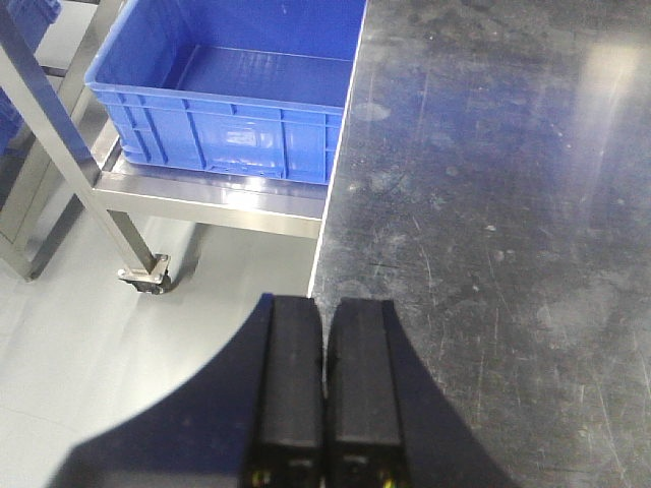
### Give the range difference of the surface at column 129, row 317 relative to the surface at column 489, row 77.
Roughly 79.1 centimetres.

### Give the range difference of the surface at column 21, row 432 relative to the surface at column 424, row 188.
Roughly 70.2 centimetres.

### Give the range difference of the surface at column 178, row 242 relative to the surface at column 585, row 116.
Roughly 92.4 centimetres.

### From this vantage point, how far off is the surface at column 240, row 29?
Roughly 97.1 centimetres.

### Say how far the surface at column 21, row 432 is from the surface at column 129, row 317.
Roughly 29.6 centimetres.

